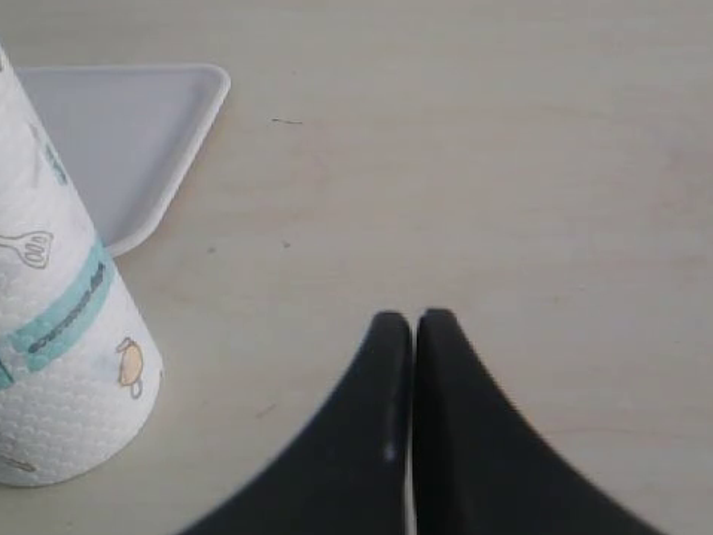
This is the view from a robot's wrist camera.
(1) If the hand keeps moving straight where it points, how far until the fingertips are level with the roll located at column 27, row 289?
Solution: 11.1 cm.
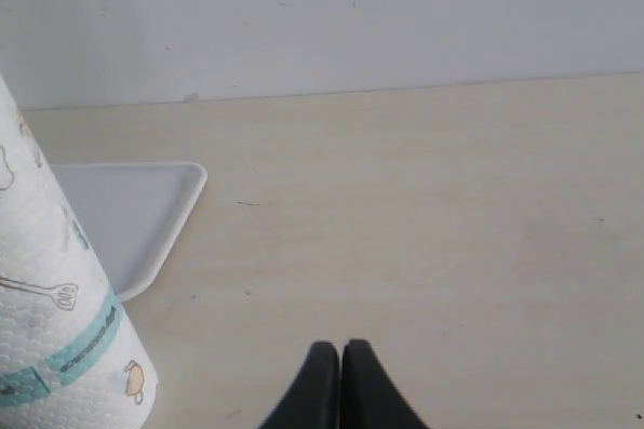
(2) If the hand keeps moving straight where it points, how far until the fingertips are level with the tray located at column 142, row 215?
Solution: 34.1 cm.
